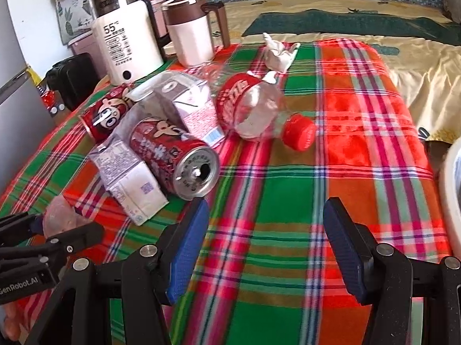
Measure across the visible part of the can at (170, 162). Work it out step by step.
Physical size ≈ 4.7 cm
Opposite edges: (159, 182), (188, 132)
Apparent size = √((188 − 159)² + (182 − 132)²) = 58 px
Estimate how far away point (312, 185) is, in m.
0.195
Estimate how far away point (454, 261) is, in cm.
5.9
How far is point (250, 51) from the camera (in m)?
0.446
